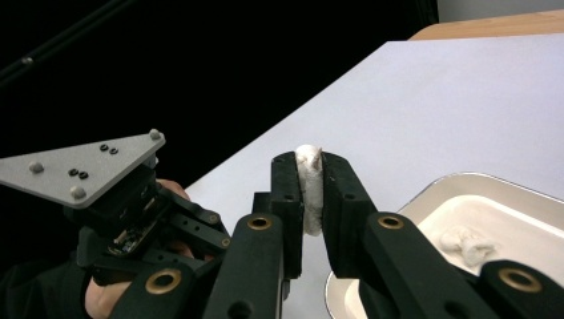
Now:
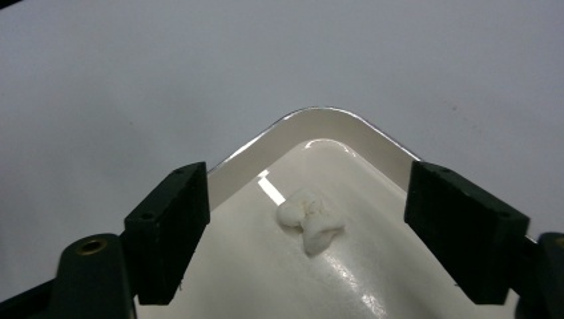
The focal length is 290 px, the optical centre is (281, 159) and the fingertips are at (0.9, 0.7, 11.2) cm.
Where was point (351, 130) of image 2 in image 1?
[488, 186]
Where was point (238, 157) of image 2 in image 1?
[406, 211]
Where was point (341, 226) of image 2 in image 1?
[491, 245]
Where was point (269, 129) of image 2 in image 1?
[423, 192]
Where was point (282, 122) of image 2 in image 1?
[433, 186]
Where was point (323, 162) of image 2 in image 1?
[470, 210]
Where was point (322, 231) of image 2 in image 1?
[476, 247]
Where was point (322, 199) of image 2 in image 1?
[473, 232]
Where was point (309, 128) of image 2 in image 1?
[453, 188]
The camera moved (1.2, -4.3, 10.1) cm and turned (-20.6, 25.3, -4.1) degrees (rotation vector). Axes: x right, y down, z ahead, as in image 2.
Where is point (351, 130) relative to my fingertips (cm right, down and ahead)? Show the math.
Match in image 1: (488, 186)
Lens distortion: small
Corrected for the turn = (488, 186) rotated by (20.6, -25.3, 4.1) degrees = (336, 91)
Disparity in y = 91 - 130 = -39 px
Pixels from centre = 91 - 159 = -68 px
Depth = (focal length * move down - pixels from centre * move ahead) / disparity = (290 * (-4.3) - (-68) * 10.1) / (-39) = (-1247 - (-686.8)) / (-39) = -560.2 / (-39) = 14.4 cm
Right of the camera = (x - centre x) * depth / focal length = (351 - 281) * 14.4 / 290 = 3.5 cm
Down from the camera = (y - centre y) * depth / focal length = (130 - 159) * 14.4 / 290 = -1.4 cm
From the fingertips = (right, down, depth) - fingertips = (3.5, -1.4, 14.4) - (0.9, 0.7, 11.2) = (2.6, -2.1, 3.2) cm
Between the fingers? no
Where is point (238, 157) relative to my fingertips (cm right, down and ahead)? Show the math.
Match in image 1: (406, 211)
Lens distortion: small
Corrected for the turn = (406, 211) rotated by (20.6, -25.3, 4.1) degrees = (270, 108)
Disparity in y = 108 - 157 = -49 px
Pixels from centre = 108 - 159 = -51 px
Depth = (focal length * move down - pixels from centre * move ahead) / disparity = (290 * (-4.3) - (-51) * 10.1) / (-49) = (-1247 - (-515.1)) / (-49) = -731.9 / (-49) = 14.9 cm
Right of the camera = (x - centre x) * depth / focal length = (238 - 281) * 14.9 / 290 = -2.2 cm
Down from the camera = (y - centre y) * depth / focal length = (157 - 159) * 14.9 / 290 = -0.1 cm
From the fingertips = (right, down, depth) - fingertips = (-2.2, -0.1, 14.9) - (0.9, 0.7, 11.2) = (-3.1, -0.8, 3.7) cm
Between the fingers? no
